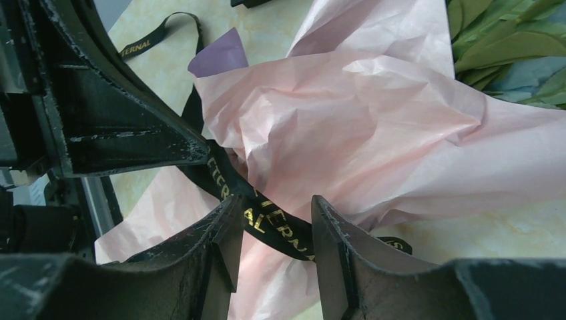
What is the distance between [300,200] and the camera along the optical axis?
169 millimetres

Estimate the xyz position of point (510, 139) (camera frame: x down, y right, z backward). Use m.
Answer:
(-0.009, 0.094, -0.118)

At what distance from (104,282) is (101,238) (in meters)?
0.280

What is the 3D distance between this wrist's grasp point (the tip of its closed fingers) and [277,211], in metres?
0.007

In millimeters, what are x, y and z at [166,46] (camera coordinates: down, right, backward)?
(-150, -151, -371)

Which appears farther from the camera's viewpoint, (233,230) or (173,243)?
(233,230)

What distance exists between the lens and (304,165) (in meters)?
0.164

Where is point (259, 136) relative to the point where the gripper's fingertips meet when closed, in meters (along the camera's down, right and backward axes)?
(-0.034, -0.009, -0.006)

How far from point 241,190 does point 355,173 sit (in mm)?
63

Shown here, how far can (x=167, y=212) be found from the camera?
0.243m

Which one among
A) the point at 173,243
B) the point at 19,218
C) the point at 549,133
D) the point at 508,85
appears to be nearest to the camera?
the point at 173,243

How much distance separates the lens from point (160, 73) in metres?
0.367

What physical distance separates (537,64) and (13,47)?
0.248m

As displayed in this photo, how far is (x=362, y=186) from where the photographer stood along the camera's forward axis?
15.2cm

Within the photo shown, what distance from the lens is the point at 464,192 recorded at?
0.129m

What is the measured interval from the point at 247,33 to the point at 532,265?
0.320m

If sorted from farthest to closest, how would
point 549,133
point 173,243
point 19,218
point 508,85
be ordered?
point 19,218 → point 508,85 → point 549,133 → point 173,243

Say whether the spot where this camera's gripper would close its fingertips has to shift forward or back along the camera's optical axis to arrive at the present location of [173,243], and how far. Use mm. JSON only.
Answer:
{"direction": "back", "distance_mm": 63}

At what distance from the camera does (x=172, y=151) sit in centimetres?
18.4

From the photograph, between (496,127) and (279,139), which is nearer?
(496,127)

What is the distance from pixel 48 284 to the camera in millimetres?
31

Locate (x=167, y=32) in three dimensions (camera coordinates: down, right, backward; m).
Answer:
(-0.171, -0.153, -0.377)

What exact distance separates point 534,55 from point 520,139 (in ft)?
0.128

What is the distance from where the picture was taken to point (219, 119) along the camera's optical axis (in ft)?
0.516

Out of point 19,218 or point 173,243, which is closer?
point 173,243

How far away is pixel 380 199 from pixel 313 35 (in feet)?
0.306

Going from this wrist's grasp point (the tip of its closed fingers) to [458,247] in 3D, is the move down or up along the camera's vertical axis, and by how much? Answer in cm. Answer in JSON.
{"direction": "down", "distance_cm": 3.5}
